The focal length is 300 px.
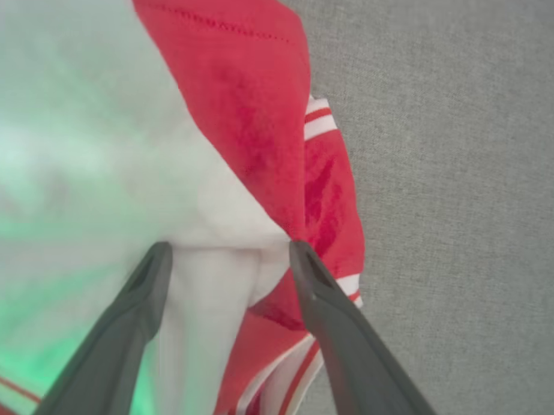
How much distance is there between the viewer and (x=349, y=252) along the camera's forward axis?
15.4 centimetres

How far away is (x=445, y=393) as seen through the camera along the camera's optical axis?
0.196 m

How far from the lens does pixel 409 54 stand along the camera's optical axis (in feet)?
0.632

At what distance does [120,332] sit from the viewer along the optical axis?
63 mm

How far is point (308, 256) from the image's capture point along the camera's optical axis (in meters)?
0.094

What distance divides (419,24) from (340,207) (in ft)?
0.465

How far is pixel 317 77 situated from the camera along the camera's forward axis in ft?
0.552

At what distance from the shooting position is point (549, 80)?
0.803ft

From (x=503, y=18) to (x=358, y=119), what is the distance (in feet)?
0.529

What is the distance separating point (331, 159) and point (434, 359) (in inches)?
5.52

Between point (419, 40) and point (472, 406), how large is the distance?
240mm

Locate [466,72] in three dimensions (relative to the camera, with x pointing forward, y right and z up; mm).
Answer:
(210, 126, 91)

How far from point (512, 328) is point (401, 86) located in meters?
0.176

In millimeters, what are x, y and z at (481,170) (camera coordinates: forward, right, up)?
(207, 132, 24)

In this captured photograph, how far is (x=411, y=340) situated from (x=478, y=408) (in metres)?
0.080

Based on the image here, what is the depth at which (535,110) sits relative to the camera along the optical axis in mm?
233

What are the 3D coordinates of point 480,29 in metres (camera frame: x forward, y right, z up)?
(0.220, 0.144, 0.126)

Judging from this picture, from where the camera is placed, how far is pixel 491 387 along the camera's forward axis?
0.210 meters
